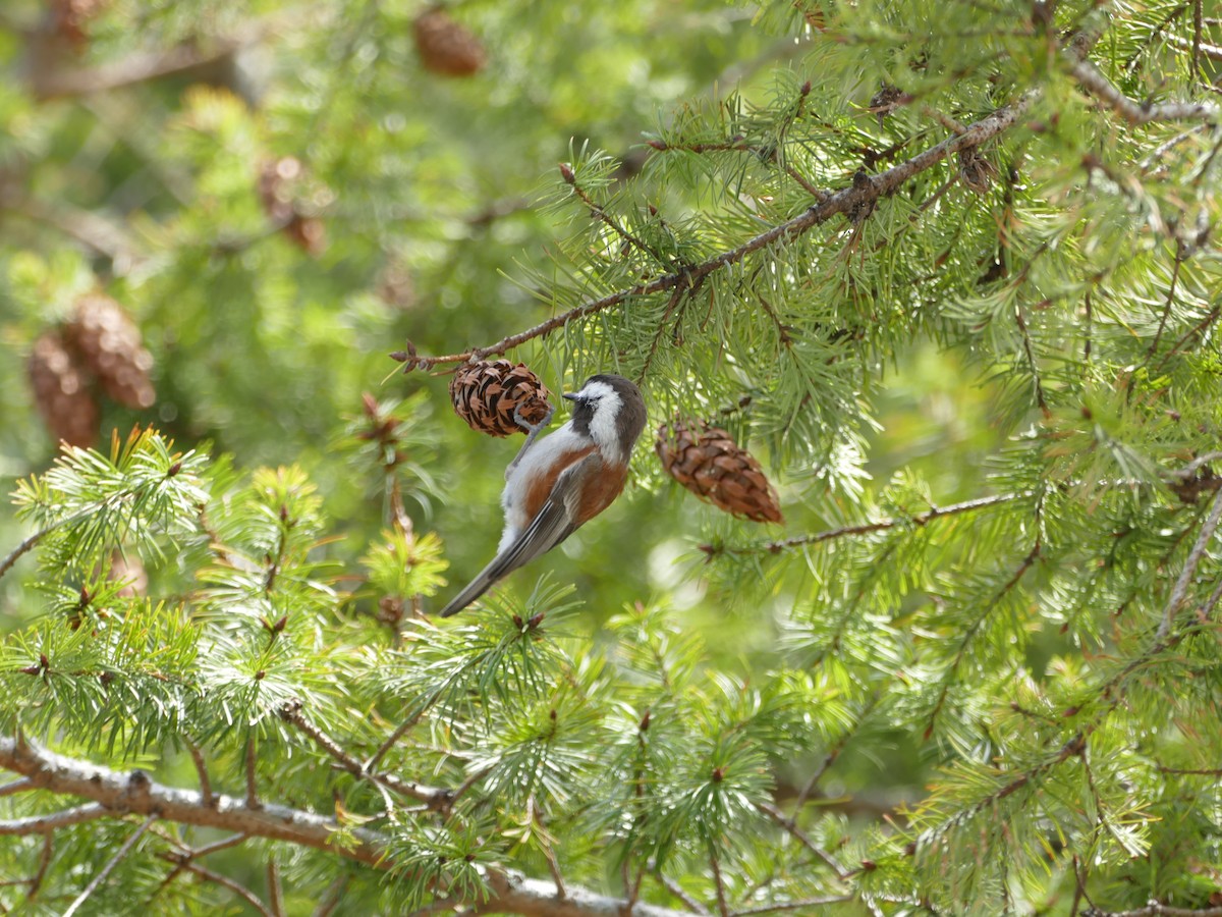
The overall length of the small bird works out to 11.2 centimeters.
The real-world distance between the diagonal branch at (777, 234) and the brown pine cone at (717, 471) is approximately 10.5 centimeters.
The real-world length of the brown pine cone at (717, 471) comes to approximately 5.8 centimeters.
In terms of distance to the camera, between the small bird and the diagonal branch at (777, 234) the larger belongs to the small bird.
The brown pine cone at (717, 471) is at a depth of 61.6 centimeters.
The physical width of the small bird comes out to 4.9 centimeters.
